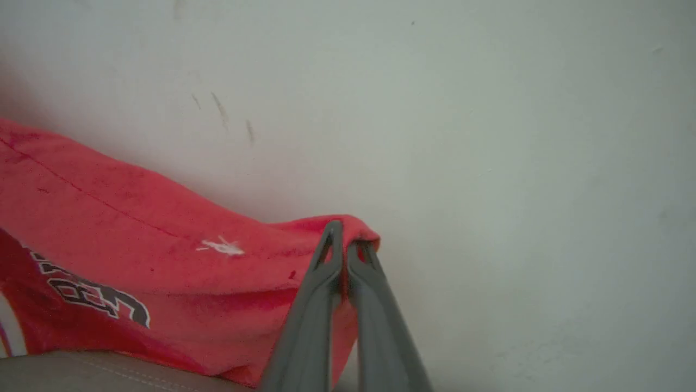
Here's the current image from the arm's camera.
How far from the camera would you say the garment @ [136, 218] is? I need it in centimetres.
16.1
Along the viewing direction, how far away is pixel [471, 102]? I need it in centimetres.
13.1
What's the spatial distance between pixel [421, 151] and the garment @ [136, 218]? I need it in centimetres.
17.4
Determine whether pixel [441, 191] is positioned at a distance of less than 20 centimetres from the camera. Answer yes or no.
yes
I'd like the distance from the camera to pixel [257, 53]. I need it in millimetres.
134
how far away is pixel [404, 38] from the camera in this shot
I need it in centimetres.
12.1
